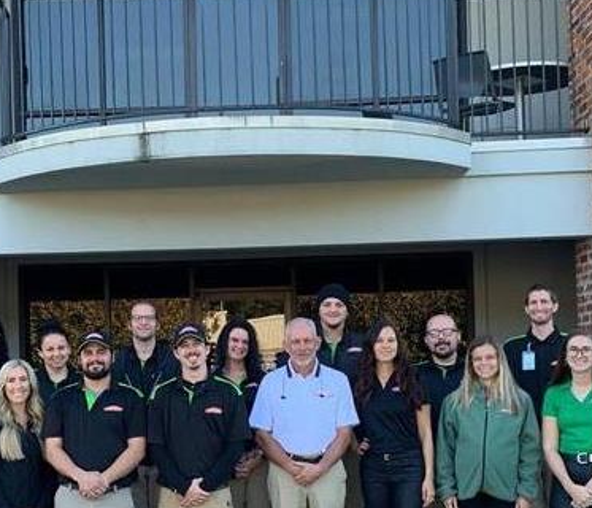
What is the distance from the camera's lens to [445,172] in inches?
317

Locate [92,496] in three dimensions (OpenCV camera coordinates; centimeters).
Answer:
(-104, 124, 534)

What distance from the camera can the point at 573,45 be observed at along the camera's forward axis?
8711 mm

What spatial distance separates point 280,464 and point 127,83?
3379mm

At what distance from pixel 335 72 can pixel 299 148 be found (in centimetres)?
276

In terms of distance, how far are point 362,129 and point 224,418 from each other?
2707 mm

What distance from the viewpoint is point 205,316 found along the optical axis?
37.3 ft

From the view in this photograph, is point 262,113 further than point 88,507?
Yes

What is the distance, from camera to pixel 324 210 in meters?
8.25

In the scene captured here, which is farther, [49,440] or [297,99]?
[297,99]

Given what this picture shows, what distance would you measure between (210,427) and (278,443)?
0.45 metres

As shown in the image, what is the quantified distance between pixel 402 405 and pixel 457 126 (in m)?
2.97

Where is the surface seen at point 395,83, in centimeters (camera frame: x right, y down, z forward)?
(83, -142, 894)

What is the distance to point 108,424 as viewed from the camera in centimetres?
544

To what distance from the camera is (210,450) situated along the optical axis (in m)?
5.46

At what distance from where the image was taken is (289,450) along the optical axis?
18.7 ft

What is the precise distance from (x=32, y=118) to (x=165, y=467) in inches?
172

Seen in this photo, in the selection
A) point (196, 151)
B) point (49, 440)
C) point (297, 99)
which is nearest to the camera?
point (49, 440)

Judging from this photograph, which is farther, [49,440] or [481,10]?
[481,10]

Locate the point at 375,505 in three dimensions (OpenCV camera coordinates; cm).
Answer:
(43, 137, 580)

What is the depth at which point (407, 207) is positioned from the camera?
826 centimetres

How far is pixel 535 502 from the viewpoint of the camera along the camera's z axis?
6.43m

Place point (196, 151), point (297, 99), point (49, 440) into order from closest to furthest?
point (49, 440) → point (196, 151) → point (297, 99)
